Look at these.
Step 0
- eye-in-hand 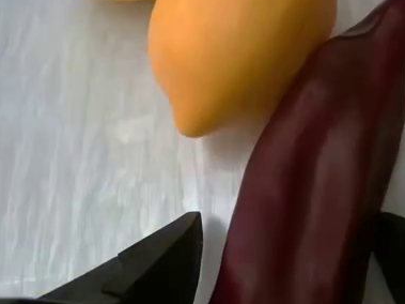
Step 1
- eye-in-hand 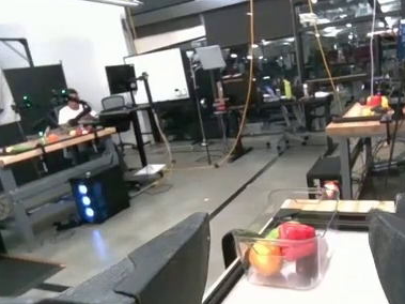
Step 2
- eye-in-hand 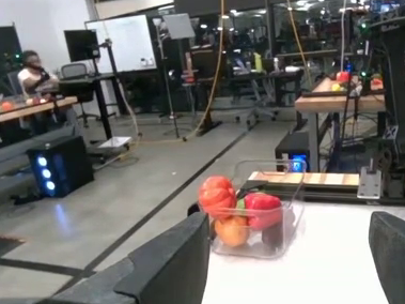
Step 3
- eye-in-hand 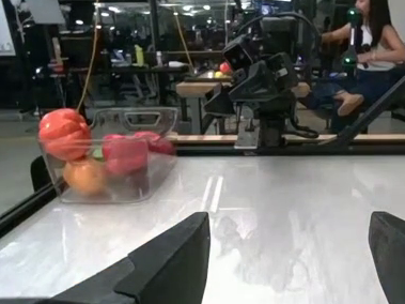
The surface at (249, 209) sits 52 cm from the camera.
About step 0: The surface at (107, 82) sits 15 cm from the camera.
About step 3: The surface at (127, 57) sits 421 cm from the camera.
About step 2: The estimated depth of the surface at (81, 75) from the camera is 394 cm.
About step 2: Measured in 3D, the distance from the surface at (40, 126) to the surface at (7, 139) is 30 cm.
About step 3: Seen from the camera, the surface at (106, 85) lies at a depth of 443 cm.
